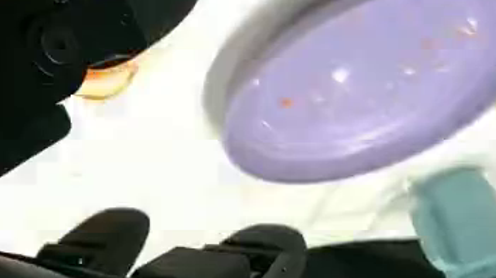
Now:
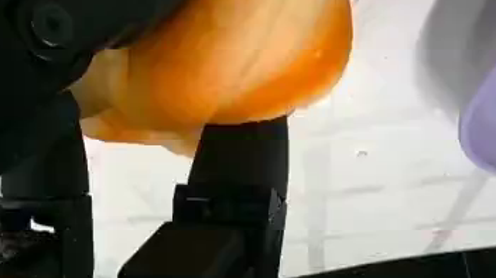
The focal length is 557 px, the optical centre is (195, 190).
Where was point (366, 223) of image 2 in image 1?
[177, 228]
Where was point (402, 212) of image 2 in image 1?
[200, 218]
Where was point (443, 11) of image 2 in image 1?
[214, 79]
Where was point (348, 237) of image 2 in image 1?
[164, 242]
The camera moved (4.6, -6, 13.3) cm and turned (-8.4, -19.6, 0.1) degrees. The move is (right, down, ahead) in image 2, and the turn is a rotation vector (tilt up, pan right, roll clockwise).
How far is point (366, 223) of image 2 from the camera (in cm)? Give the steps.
Match in image 1: (177, 228)
Lens distortion: small
With the camera's turn undone = (177, 228) rotated by (8.4, 19.6, -0.1) degrees = (374, 145)
Disparity in y = 145 − 223 = -78 px
Pixels from centre = 145 − 190 = -45 px
Depth = (focal length × move down − pixels from centre × move ahead) / disparity = (557 × (-6) − (-45) × 13.3) / (-78) = (-3342 − (-598.5)) / (-78) = -2743.5 / (-78) = 35.2 cm
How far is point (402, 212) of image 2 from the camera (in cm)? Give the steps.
Match in image 1: (200, 218)
Lens distortion: small
With the camera's turn undone = (200, 218) rotated by (8.4, 19.6, -0.1) degrees = (400, 134)
Disparity in y = 134 − 212 = -78 px
Pixels from centre = 134 − 190 = -56 px
Depth = (focal length × move down − pixels from centre × move ahead) / disparity = (557 × (-6) − (-56) × 13.3) / (-78) = (-3342 − (-744.8)) / (-78) = -2597.2 / (-78) = 33.3 cm
